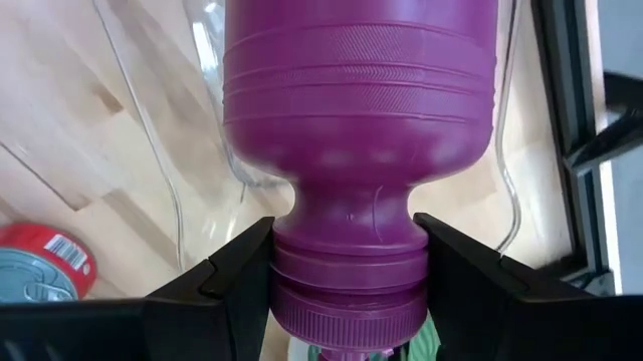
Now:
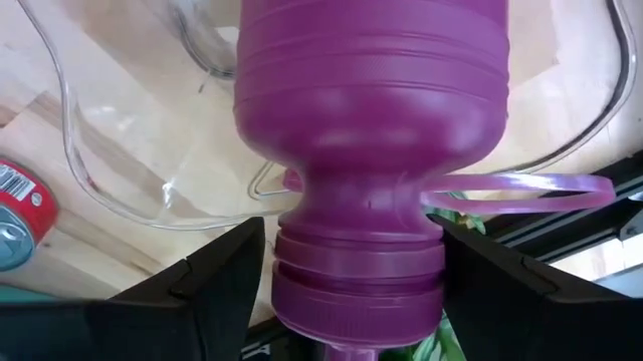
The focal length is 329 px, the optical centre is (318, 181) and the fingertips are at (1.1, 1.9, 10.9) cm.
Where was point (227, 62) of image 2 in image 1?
[262, 179]
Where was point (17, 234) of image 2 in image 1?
[64, 298]
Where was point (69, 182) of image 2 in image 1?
[116, 257]
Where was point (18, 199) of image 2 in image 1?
[75, 267]
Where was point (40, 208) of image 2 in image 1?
[87, 276]
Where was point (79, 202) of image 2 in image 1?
[115, 273]
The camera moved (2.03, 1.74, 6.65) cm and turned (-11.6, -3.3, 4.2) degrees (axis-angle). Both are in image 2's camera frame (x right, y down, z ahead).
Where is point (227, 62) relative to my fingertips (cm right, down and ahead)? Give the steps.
In image 1: (262, 179)
Lens distortion: small
With the camera's turn undone = (262, 179) rotated by (11.6, 3.3, -4.2) degrees = (278, 115)
Shift in y = 115 − 62 = 53 px
Pixels from centre = 115 − 181 = -66 px
Depth = (focal length × move down − pixels from centre × move ahead) ÷ shift = (329 × 1.74 − (-66) × 6.65) ÷ 53 = (572.46 − (-438.9)) ÷ 53 = 1011.36 ÷ 53 = 19.1 cm
Right of the camera = (x − centre x) × depth ÷ focal length = (227 − 318) × 19.1 ÷ 329 = -5.3 cm
Down from the camera = (y − centre y) × depth ÷ focal length = (62 − 181) × 19.1 ÷ 329 = -6.9 cm
From the fingertips = (right, down, depth) − fingertips = (-5.3, -6.9, 19.1) − (1.1, 1.9, 10.9) = (-6.4, -8.8, 8.2) cm
Is that point where the fingertips would close? no
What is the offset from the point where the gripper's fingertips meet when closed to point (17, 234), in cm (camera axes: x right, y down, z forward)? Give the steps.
In image 1: (64, 298)
Lens distortion: small
With the camera's turn undone = (64, 298) rotated by (11.6, 3.3, -4.2) degrees = (111, 240)
Shift in x = 111 − 17 = 94 px
Pixels from centre = 111 − 318 = -207 px
Depth = (focal length × move right − pixels from centre × move ahead) ÷ shift = (329 × 2.03 − (-207) × 6.65) ÷ 94 = (667.87 − (-1376.55)) ÷ 94 = 2044.42 ÷ 94 = 21.7 cm
Right of the camera ≈ -20.1 cm
Down from the camera ≈ 3.6 cm
From the fingertips = (right, down, depth) − fingertips = (-20.1, 3.6, 21.7) − (1.1, 1.9, 10.9) = (-21.2, 1.7, 10.8) cm
Is that point where the fingertips would close? no
